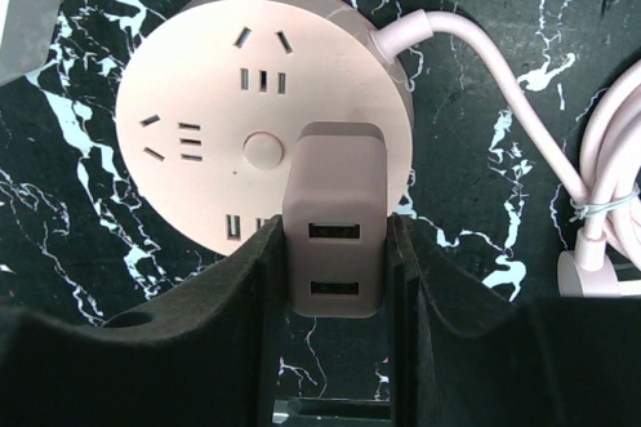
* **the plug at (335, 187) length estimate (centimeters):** 5.5
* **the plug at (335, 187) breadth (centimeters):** 2.6
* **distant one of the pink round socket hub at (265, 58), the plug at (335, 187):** pink round socket hub
